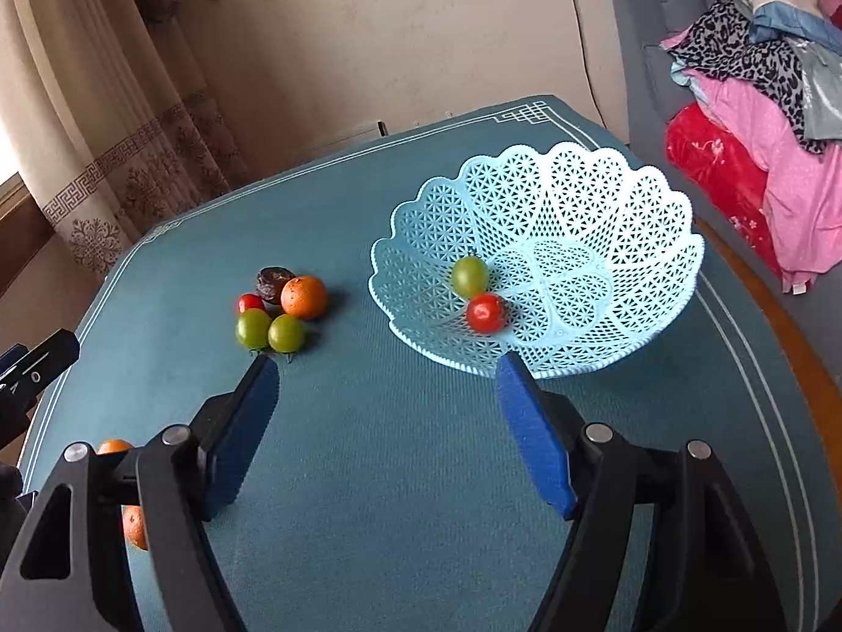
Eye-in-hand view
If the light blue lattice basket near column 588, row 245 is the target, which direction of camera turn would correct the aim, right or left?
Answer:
Right
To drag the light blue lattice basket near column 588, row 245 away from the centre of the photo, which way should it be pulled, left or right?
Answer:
Right
